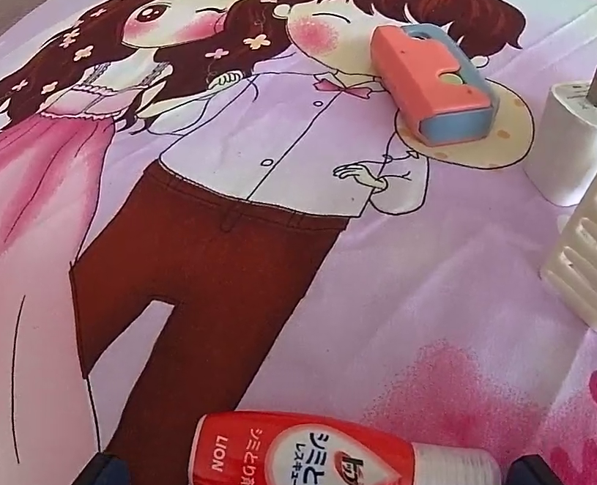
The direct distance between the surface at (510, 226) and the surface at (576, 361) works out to 5.3 cm.
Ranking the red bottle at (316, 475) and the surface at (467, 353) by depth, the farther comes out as the surface at (467, 353).
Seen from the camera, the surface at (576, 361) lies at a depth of 11.5 cm.
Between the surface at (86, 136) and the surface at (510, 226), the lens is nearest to the surface at (510, 226).
